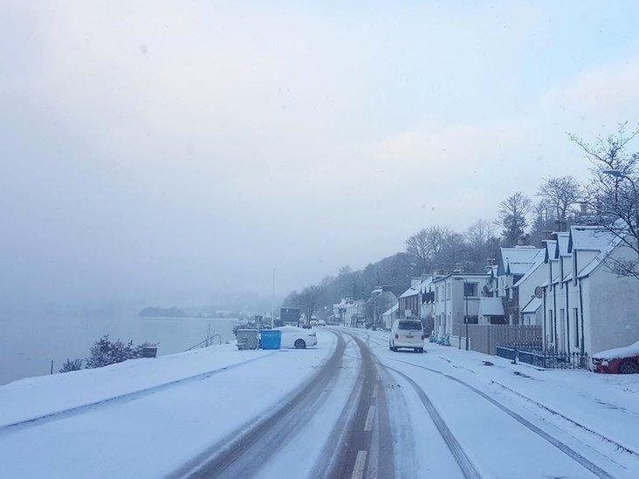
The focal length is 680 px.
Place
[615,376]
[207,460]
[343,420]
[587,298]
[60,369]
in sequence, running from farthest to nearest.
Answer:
[60,369]
[587,298]
[615,376]
[343,420]
[207,460]

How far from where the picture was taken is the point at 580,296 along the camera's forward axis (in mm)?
32616

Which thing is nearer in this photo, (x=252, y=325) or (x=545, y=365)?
(x=545, y=365)

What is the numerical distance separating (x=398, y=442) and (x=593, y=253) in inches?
982

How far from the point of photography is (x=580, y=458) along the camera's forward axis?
1092 centimetres

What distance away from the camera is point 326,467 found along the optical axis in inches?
381

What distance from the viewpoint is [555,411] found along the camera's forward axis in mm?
16355

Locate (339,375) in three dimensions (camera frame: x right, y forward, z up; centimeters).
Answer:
(76, 2639, -529)

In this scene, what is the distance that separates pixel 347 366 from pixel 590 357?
35.2ft

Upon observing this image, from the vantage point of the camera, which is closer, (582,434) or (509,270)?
(582,434)

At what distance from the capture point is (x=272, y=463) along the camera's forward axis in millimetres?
9797

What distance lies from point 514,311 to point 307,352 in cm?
2137

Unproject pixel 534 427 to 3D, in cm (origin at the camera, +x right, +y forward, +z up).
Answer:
(445, 1418, -389)

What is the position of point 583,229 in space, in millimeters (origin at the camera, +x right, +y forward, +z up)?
(12566, 32684, 498)

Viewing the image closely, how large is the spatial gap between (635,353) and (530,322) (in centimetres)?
2405

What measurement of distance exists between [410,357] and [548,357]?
33.1 ft

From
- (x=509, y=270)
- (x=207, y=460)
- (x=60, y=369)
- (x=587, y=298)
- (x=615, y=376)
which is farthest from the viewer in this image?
(x=509, y=270)

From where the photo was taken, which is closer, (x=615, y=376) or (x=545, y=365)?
(x=615, y=376)

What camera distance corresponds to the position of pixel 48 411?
14.0 meters

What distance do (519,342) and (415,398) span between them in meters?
26.9

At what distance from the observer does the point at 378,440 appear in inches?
472

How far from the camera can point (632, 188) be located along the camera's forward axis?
24.2 m

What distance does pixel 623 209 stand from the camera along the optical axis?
2400 centimetres
